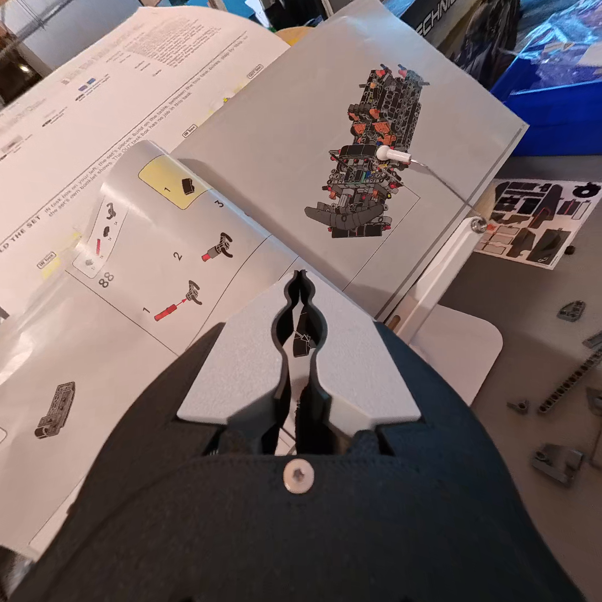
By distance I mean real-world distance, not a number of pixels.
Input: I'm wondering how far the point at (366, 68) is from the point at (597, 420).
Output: 0.366 meters
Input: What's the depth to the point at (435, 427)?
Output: 0.061 meters
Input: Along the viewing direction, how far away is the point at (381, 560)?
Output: 0.040 meters
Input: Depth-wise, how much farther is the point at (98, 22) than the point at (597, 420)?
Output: 4.702 meters
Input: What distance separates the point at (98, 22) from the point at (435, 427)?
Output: 8.330 meters
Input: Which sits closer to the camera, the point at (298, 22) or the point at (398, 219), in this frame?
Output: the point at (398, 219)
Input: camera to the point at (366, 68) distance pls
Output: 0.210 meters
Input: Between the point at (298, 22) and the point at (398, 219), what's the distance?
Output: 3.737 meters
